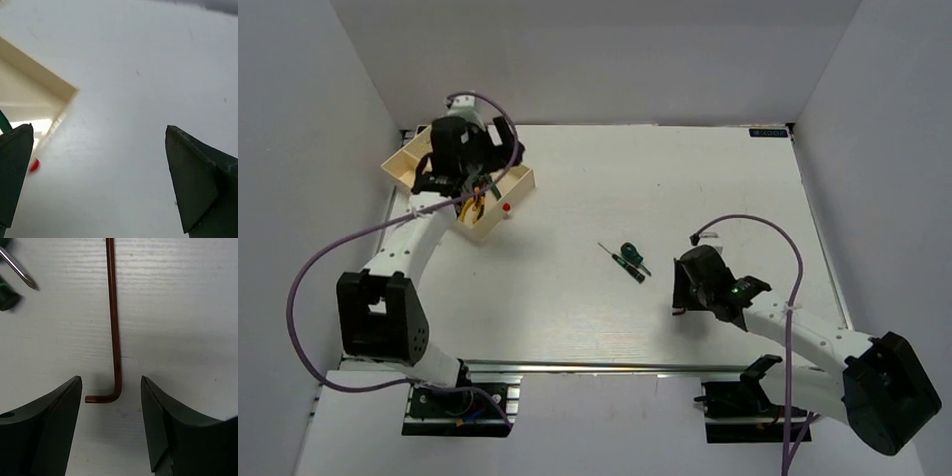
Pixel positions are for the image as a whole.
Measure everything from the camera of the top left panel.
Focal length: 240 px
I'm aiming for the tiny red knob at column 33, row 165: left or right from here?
Left
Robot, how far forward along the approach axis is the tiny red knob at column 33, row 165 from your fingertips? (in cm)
5.2 centimetres
